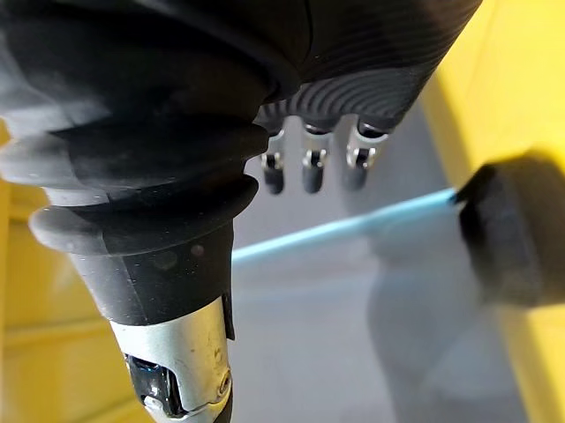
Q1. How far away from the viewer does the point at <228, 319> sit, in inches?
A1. 3.7

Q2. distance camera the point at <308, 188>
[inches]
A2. 8.7

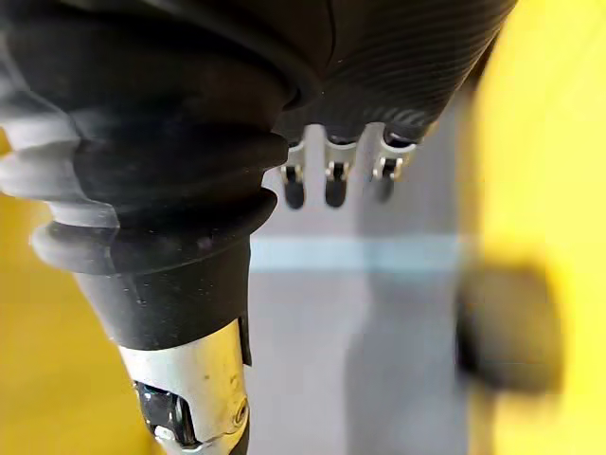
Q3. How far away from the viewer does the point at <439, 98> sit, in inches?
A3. 3.5

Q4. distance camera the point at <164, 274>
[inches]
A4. 2.6

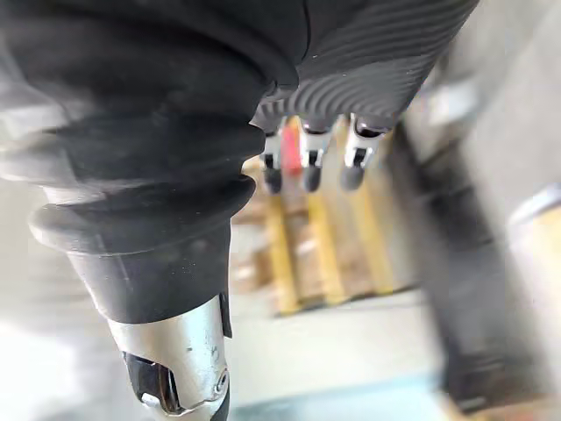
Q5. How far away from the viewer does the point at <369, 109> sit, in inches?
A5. 3.7

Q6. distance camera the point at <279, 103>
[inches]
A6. 3.6

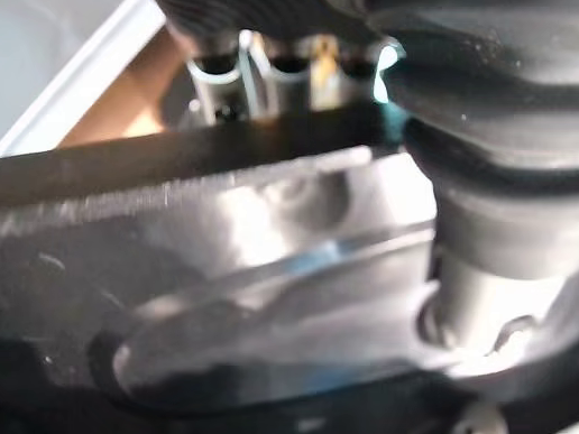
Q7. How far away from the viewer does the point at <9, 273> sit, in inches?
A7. 4.6

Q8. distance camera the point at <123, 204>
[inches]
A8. 2.9

